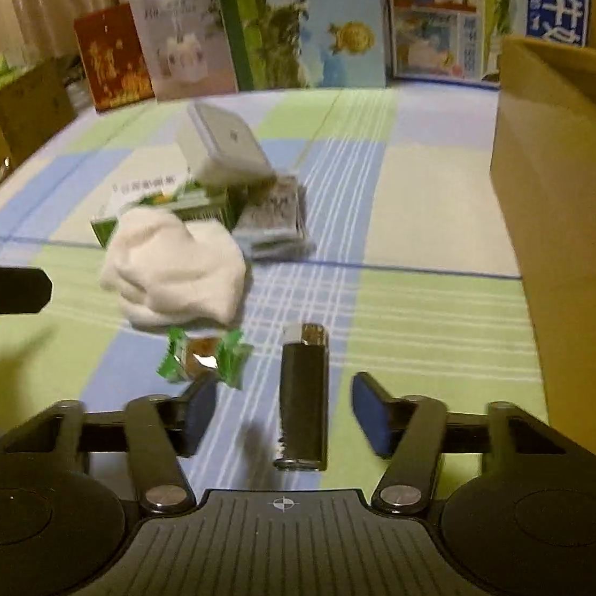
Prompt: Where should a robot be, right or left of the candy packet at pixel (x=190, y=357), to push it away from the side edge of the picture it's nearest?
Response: left

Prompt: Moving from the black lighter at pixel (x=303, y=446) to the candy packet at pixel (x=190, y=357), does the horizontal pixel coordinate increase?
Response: no

